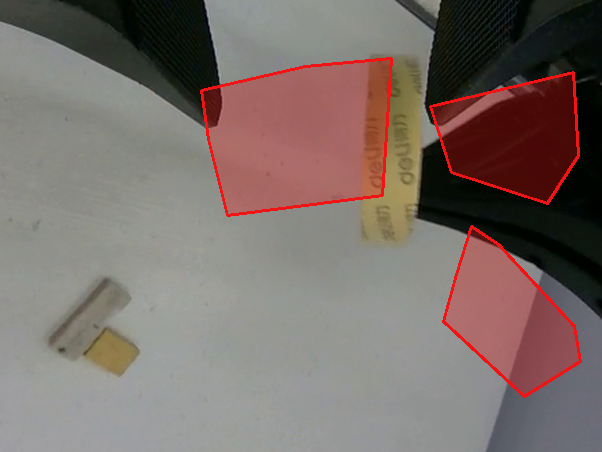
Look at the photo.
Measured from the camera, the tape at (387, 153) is seventeen centimetres away.
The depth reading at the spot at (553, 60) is twenty-three centimetres.
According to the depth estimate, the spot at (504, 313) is seventy centimetres from the camera.
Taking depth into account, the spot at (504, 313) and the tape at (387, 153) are sixty centimetres apart.
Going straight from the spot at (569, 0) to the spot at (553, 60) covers nineteen centimetres.
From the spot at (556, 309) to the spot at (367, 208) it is sixty-eight centimetres.
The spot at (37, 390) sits thirty-six centimetres from the camera.
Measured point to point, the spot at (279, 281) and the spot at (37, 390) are nineteen centimetres apart.
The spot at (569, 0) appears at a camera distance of six centimetres.
